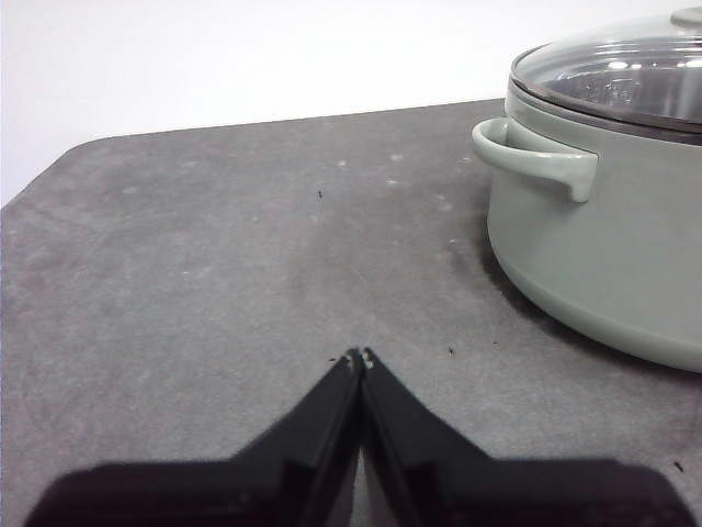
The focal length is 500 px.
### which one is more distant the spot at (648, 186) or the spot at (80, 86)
The spot at (80, 86).

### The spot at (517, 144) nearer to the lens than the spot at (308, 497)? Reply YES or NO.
NO

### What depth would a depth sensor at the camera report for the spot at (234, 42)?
The camera is 70.0 cm from the spot at (234, 42).

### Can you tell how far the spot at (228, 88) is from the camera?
The camera is 73.2 cm from the spot at (228, 88).

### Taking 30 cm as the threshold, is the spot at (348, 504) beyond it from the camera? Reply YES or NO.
NO

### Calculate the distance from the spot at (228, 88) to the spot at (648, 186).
Estimated: 64.1 cm.

